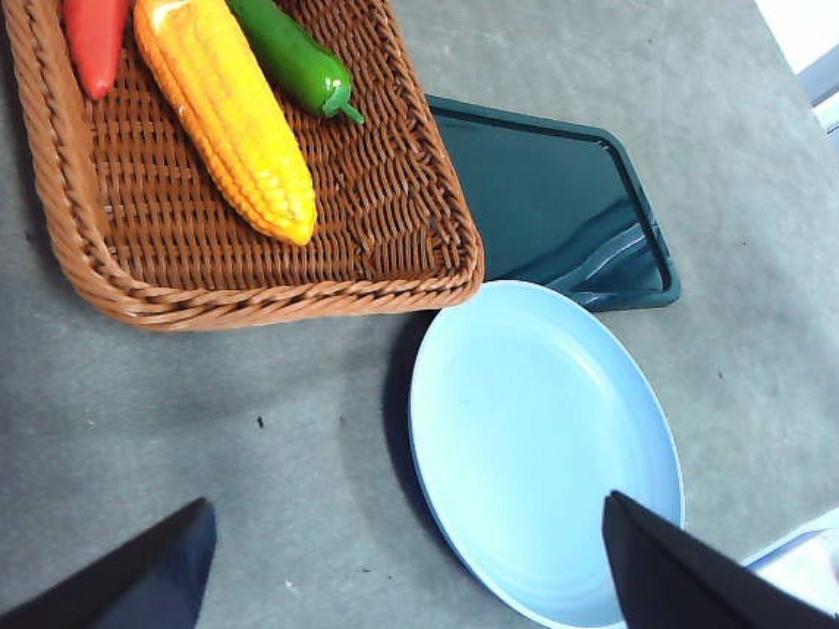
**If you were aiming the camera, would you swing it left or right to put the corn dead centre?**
left

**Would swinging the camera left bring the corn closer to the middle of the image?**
yes

